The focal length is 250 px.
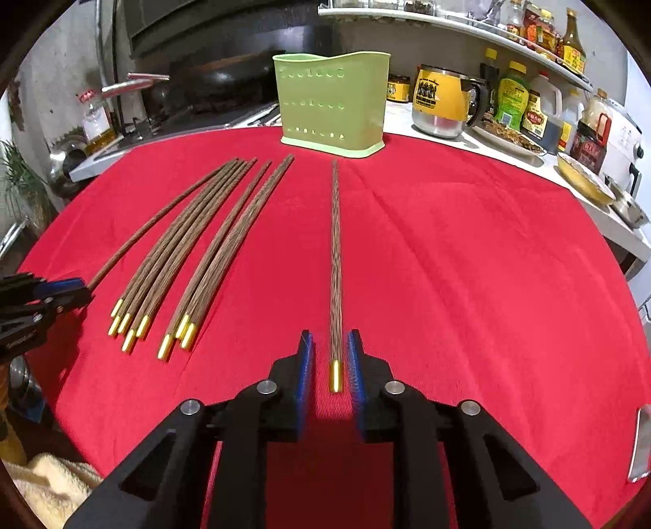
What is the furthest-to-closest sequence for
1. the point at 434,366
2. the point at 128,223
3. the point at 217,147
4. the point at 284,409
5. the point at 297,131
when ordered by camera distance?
the point at 217,147 > the point at 297,131 > the point at 128,223 > the point at 434,366 > the point at 284,409

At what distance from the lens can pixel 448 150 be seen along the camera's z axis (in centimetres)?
31.4

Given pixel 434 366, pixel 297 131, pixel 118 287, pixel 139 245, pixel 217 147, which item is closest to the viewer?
pixel 434 366

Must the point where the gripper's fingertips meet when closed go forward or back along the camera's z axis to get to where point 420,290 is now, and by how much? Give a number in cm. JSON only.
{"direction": "forward", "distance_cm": 2.4}

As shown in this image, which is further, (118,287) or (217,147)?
(217,147)

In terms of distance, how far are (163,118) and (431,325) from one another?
1036 millimetres

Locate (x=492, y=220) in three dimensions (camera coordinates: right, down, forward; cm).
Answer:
(16.1, -5.6, 20.2)

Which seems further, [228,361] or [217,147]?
[217,147]

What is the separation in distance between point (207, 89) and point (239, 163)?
0.417 metres

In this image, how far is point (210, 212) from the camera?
0.682ft

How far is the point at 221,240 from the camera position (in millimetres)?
185

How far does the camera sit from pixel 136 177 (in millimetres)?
305

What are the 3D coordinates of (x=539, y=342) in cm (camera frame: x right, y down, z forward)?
(14.5, 4.4, 12.2)

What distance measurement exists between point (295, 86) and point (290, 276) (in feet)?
0.821

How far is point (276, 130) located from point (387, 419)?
431 mm

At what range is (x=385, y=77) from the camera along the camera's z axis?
224mm

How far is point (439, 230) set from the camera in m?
0.191

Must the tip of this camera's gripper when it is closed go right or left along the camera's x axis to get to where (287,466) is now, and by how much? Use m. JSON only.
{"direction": "left", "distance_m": 0.020}

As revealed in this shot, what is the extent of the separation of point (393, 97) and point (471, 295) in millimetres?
689

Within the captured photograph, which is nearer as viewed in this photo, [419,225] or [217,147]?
[419,225]

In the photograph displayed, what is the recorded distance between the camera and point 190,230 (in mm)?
193

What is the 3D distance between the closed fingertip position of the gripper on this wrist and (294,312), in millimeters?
31

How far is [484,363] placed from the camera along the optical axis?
11.9 centimetres

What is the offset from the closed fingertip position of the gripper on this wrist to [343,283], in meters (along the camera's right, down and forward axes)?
(0.009, -0.033, 0.029)

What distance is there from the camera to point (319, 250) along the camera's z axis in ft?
0.583

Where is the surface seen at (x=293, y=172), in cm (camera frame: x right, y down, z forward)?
(-3.8, -11.5, 25.6)

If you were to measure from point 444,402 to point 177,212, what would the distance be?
0.911ft
